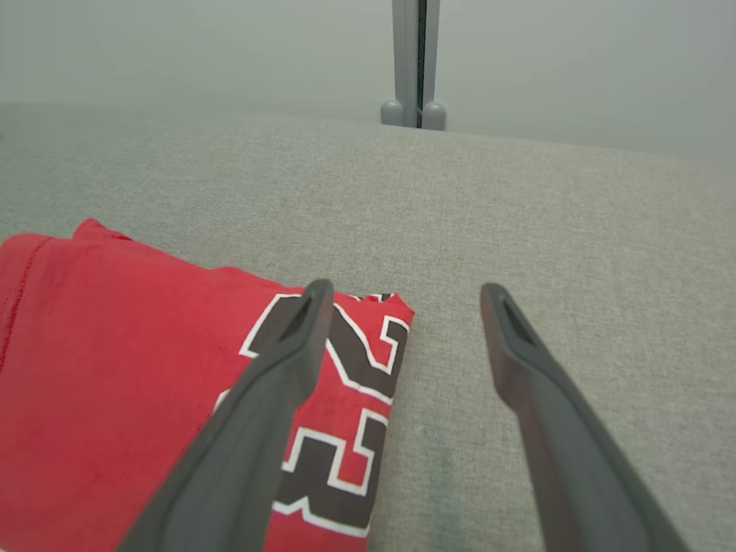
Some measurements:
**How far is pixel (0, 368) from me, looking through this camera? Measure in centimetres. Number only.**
18.2

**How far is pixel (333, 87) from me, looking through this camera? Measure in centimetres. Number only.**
62.7

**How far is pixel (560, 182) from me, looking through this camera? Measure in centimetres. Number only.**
28.3

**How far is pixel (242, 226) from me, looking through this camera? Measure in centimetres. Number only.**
26.8

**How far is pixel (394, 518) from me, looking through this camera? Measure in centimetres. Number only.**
15.4

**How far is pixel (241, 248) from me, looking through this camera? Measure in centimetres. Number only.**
25.4

